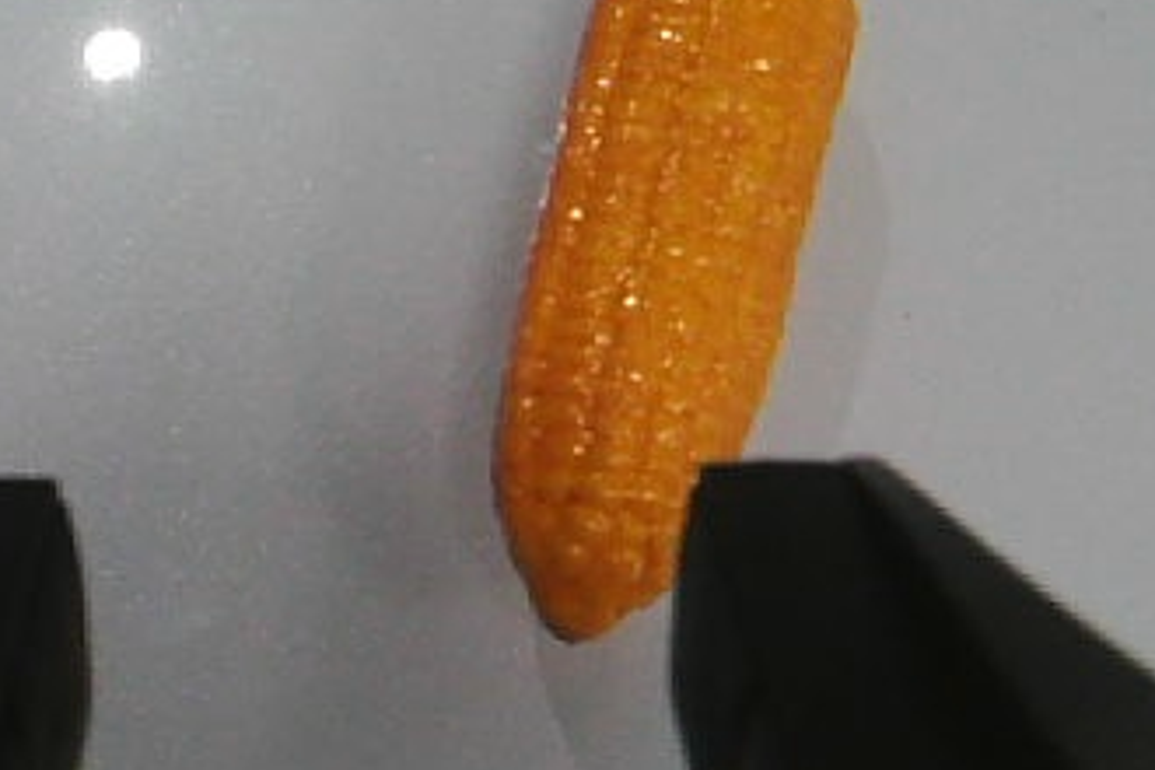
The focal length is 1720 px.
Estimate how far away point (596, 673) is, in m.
0.28
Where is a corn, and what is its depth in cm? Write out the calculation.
Pixel: (719, 33)
Opposite edges: (541, 229), (789, 289)
Apparent size = √((789 − 541)² + (289 − 229)²) = 255 px
Actual size ≈ 4.1 cm
Distance = focal length × actual size ÷ apparent size = 1720 × 4.1 ÷ 255 = 27.7 cm
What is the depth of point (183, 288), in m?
0.31
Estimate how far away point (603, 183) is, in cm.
27.5
